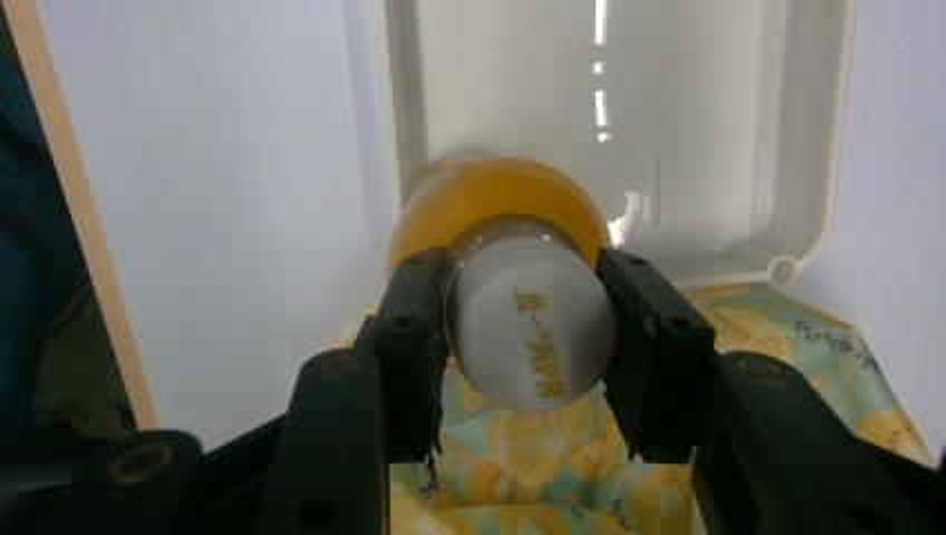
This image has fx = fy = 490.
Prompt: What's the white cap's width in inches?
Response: Approx. 1.1 inches.

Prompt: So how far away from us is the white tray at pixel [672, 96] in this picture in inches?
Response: Approx. 9.6 inches.

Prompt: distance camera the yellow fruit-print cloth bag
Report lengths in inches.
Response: Approx. 7.4 inches.

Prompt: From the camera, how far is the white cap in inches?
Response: Approx. 3.4 inches.

